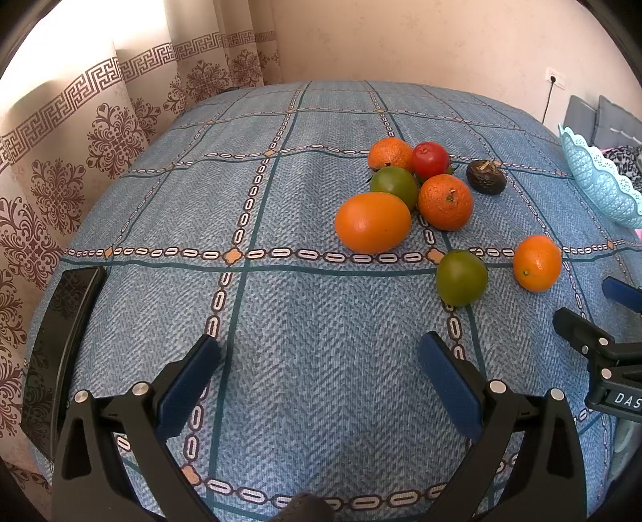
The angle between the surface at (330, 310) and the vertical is 90 deg.
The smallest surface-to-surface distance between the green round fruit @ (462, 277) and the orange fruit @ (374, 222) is 2.6cm.
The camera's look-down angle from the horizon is 53 deg.
